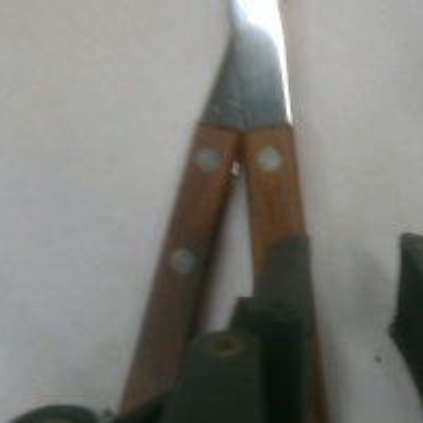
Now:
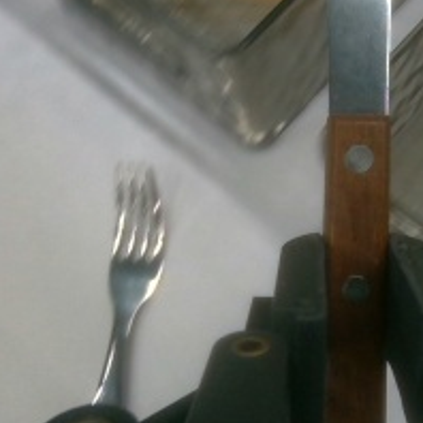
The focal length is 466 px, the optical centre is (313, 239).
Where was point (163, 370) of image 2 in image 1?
[311, 94]
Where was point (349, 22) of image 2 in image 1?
moved
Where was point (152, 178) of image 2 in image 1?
out of view
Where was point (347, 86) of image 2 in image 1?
moved
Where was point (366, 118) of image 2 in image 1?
moved
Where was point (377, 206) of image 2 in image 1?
moved
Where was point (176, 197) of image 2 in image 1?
out of view
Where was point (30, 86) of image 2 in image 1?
out of view
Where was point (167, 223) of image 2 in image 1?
out of view
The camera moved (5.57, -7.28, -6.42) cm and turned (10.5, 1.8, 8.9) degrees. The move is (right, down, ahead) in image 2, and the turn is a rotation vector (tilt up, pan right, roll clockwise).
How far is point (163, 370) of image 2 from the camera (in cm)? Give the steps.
Match in image 1: (311, 94)
Lens distortion: small
Corrected for the turn = (311, 94) rotated by (-10.5, -1.8, -8.9) degrees = (282, 186)
Shift in y = 186 − 370 = -184 px
Pixels from centre = 186 − 239 = -53 px
Depth = (focal length × move down − pixels from centre × move ahead) / shift = (466 × (-7.28) − (-53) × (-6.42)) / (-184) = (-3392.48 − 340.26) / (-184) = -3732.74 / (-184) = 20.3 cm
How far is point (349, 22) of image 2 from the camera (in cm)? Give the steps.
Match in image 1: it moved, so can't triangulate
Estimated depth ≈ 8.5 cm
